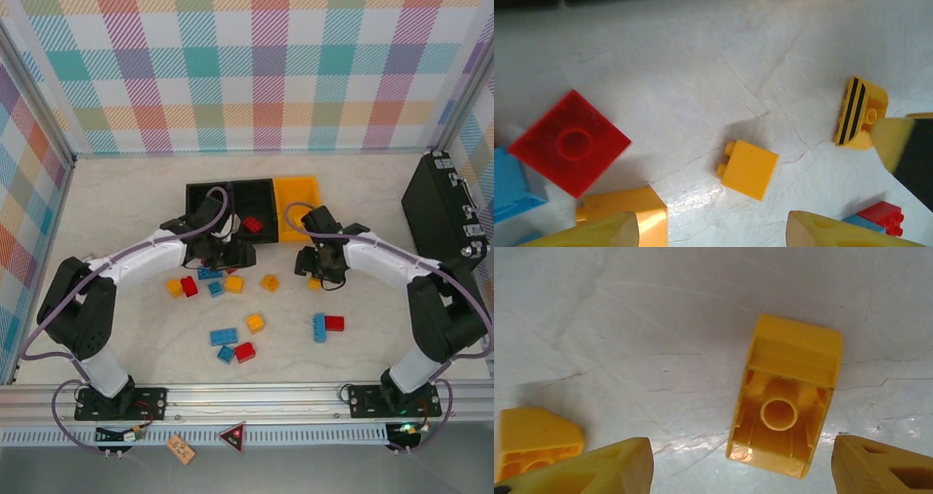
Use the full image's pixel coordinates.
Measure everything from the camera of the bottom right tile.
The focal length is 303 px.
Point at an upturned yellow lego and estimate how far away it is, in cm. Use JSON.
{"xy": [789, 388], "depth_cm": 11.1}
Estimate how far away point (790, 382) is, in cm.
11.3
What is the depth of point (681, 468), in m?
0.148
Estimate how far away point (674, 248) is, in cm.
12.4
